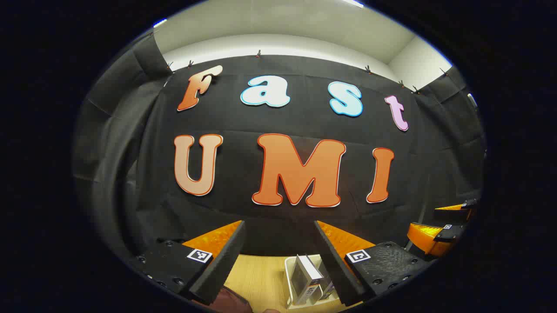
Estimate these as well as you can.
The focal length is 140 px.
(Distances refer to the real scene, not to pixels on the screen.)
The straight-line distance between the spot at 377,157 and the spot at 232,68 is 26 inches.
From where the picture was taken, the spot at 232,68 is about 17 inches away.
distance from the spot at 373,128 to the spot at 286,85 is roughly 14 inches
Relative to the camera, the spot at 373,128 sits at a depth of 16 inches.
The camera's distance to the spot at 302,84 comes out to 16 inches.
The z-distance from the camera to the spot at 162,120 is 16 inches.
From the lens, the spot at 377,157 is about 15 inches away.
